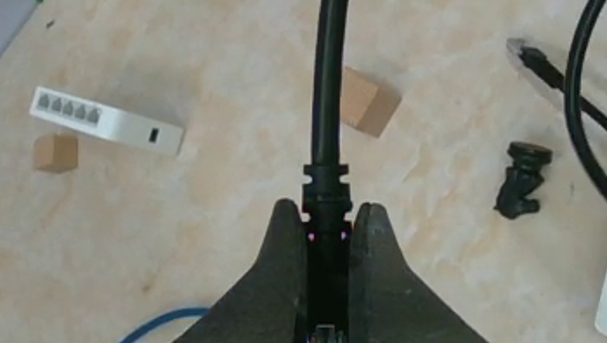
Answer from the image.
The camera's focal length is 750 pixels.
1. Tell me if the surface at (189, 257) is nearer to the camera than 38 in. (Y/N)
Y.
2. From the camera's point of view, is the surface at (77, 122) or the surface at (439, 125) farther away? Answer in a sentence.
Of the surface at (439, 125) and the surface at (77, 122), the one farther from the camera is the surface at (77, 122).
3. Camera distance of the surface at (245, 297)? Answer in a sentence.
The surface at (245, 297) has a depth from the camera of 3.8 in.
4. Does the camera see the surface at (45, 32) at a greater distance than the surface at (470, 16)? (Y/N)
Y.
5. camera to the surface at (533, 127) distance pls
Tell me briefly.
The surface at (533, 127) sits 16.2 in from the camera.
